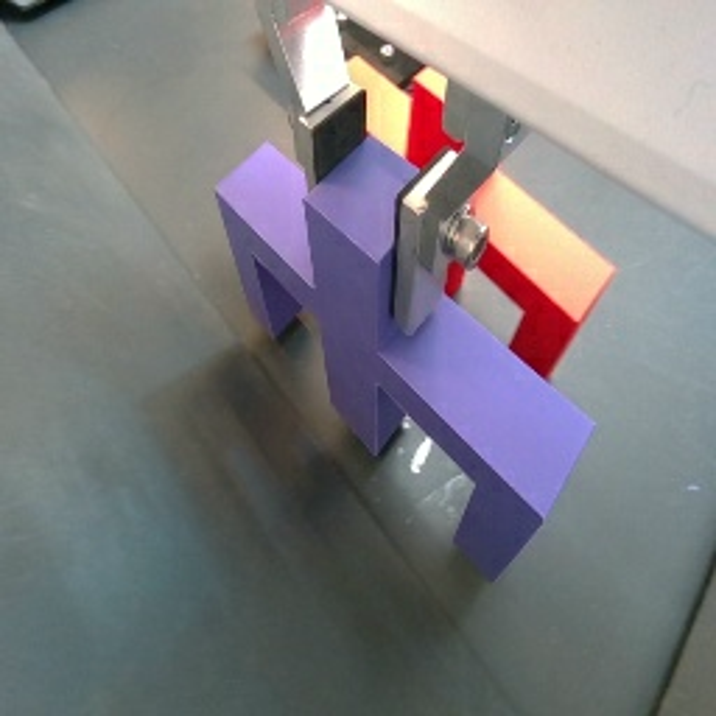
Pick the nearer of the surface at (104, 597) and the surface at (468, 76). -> Of the surface at (468, 76) and the surface at (104, 597), the one nearer the lens is the surface at (468, 76).
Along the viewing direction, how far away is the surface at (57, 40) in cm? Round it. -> Looking through the camera, the surface at (57, 40) is about 36 cm away.
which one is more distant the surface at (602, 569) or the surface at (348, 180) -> Measured from the camera, the farther of the surface at (602, 569) and the surface at (348, 180) is the surface at (602, 569).
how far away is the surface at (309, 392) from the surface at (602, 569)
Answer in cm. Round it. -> Measured point to point, the surface at (602, 569) and the surface at (309, 392) are 15 cm apart.
